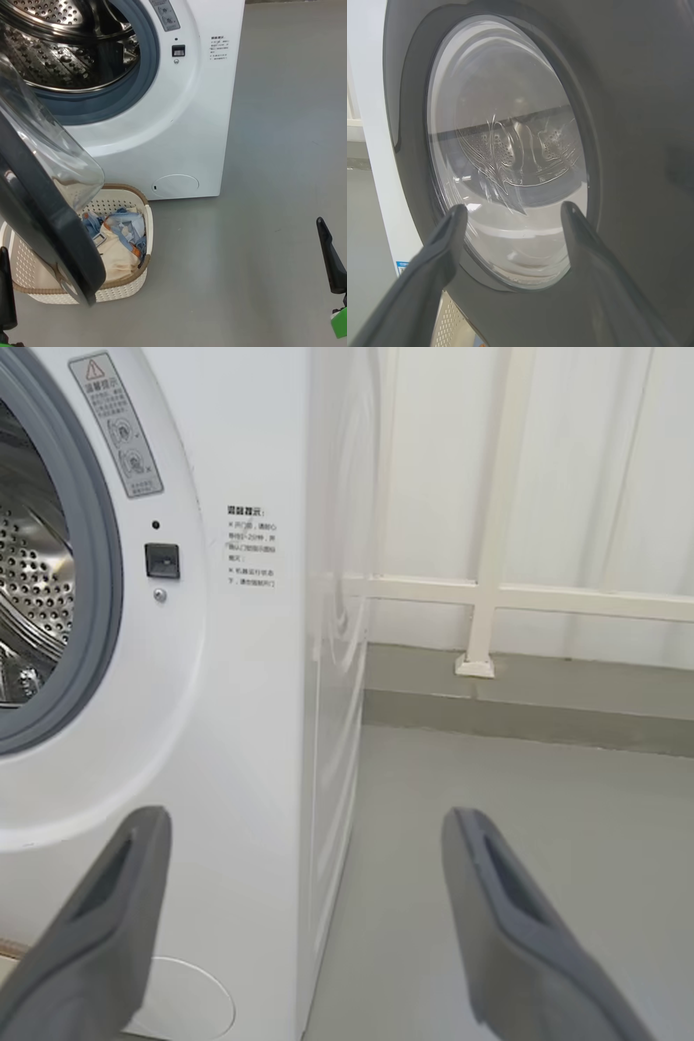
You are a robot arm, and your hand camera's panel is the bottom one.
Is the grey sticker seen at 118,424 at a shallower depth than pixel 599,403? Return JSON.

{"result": true}

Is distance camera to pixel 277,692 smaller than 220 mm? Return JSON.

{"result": false}

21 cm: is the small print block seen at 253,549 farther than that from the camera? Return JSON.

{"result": true}

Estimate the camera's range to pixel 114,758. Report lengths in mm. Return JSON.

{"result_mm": 473}

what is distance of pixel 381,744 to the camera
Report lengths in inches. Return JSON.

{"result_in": 44.4}

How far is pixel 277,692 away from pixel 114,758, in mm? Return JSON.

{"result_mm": 141}

